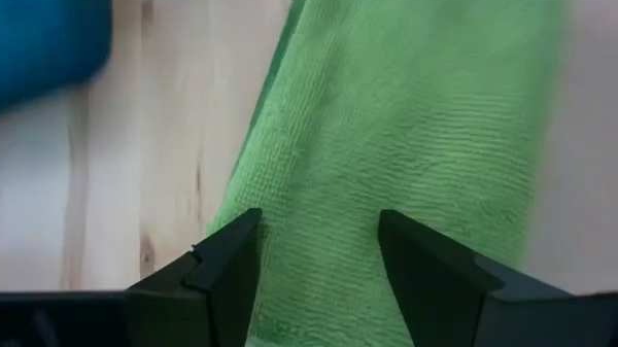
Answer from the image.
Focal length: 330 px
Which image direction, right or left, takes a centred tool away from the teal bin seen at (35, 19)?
right
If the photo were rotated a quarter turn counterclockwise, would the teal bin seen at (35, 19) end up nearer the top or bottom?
bottom
